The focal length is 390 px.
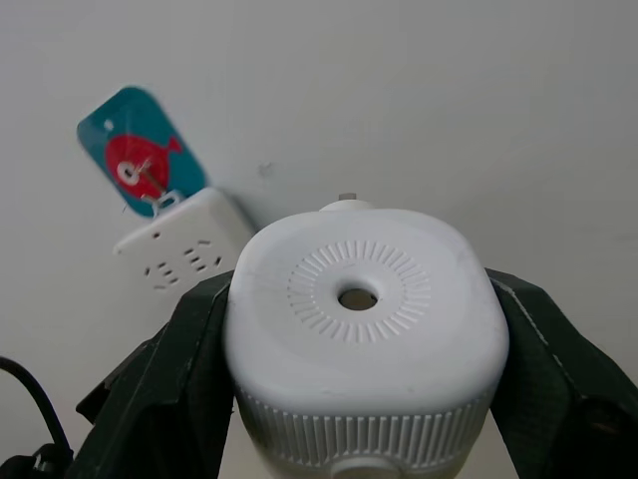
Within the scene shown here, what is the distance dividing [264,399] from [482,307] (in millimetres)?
44

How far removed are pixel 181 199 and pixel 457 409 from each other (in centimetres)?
24.8

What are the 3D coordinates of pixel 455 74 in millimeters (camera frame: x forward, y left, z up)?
(200, -72, 86)

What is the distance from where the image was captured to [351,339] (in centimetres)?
7.2

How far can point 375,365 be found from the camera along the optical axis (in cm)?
6.6

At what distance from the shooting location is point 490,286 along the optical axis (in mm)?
80

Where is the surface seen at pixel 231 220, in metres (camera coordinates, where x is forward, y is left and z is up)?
(0.247, 0.054, 0.012)

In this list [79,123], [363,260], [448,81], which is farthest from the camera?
[79,123]

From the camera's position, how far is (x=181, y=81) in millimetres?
241

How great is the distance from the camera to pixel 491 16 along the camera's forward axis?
18.2 cm

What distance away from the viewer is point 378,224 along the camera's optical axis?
0.095 m

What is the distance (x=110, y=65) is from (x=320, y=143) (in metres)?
0.145

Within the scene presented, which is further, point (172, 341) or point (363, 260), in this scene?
point (363, 260)

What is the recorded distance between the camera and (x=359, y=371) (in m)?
0.066

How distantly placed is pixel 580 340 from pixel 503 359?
0.013 metres

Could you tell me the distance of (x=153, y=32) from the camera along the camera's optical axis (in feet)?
0.754

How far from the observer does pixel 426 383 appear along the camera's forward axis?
6.3 cm

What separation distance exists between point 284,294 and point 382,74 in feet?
0.557

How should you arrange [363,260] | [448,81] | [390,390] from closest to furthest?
[390,390]
[363,260]
[448,81]

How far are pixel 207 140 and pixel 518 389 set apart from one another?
234 millimetres

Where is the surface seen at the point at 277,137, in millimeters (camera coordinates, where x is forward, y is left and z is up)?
(245, 25, 64)

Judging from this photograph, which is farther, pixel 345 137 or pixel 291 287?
pixel 345 137

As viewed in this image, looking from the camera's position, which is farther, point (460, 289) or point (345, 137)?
point (345, 137)
